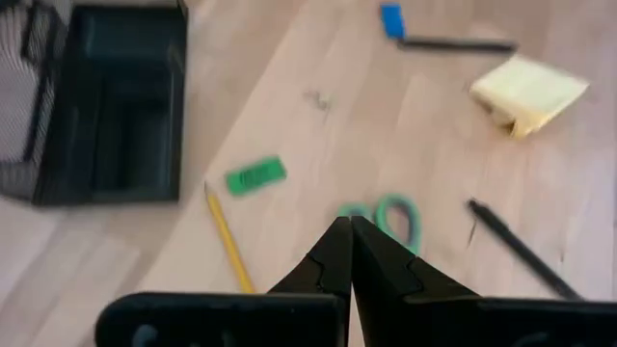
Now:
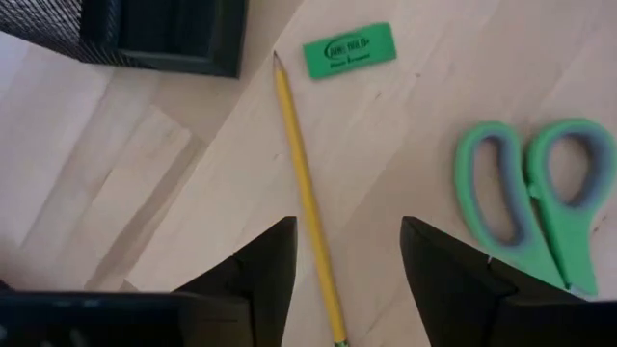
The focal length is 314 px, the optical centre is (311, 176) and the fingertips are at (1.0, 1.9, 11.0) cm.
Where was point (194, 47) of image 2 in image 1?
[143, 187]
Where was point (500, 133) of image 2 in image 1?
[358, 206]
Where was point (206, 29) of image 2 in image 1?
[153, 173]
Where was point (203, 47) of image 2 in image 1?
[152, 186]
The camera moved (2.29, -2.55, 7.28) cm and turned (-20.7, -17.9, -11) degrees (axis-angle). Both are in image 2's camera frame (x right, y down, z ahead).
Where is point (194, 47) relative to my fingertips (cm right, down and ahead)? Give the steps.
Match in image 1: (143, 187)
Lens distortion: small
With the camera's turn undone = (143, 187) rotated by (20.7, 17.9, 11) degrees = (259, 52)
Parallax in x = 259 - 194 = 65 px
Pixels from centre = 259 - 311 = -52 px
Depth = (focal length * move right - pixels from centre * move ahead) / parallax = (314 * 2.29 - (-52) * 7.28) / 65 = (719.06 - (-378.56)) / 65 = 1097.62 / 65 = 16.9 cm
Right of the camera = (x - centre x) * depth / focal length = (194 - 311) * 16.9 / 314 = -6.3 cm
Down from the camera = (y - centre y) * depth / focal length = (47 - 176) * 16.9 / 314 = -6.9 cm
Offset = (right, down, depth) - fingertips = (-6.3, -6.9, 16.9) - (1.0, 1.9, 11.0) = (-7.3, -8.8, 5.9) cm
Between the fingers? no
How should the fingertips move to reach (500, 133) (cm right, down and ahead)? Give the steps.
Match in image 1: (358, 206)
Lens distortion: small, but the parallax is too slight for a reliable depth
Depth: about 15.5 cm
Right of the camera: about 9.5 cm
Down from the camera: about -2.2 cm
Offset = (right, down, depth) - fingertips = (9.5, -2.2, 15.5) - (1.0, 1.9, 11.0) = (8.5, -4.1, 4.5) cm
Between the fingers? no
